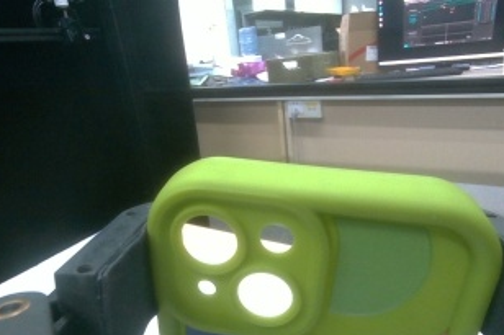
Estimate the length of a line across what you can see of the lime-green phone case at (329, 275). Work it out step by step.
Physical span ~ 7.8 cm
Edge pixels: (154, 275), (498, 275)
Span in the image = 498 - 154 = 344 px
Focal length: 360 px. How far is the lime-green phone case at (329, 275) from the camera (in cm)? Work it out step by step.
Distance = focal length * physical span / span in the image = 360 * 7.8 / 344 = 8.2 cm
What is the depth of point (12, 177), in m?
1.10
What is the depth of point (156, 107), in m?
1.47
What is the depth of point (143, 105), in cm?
147.7
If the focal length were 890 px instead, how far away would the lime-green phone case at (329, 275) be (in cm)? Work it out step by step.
Distance = focal length * physical span / span in the image = 890 * 7.8 / 344 = 20.2 cm
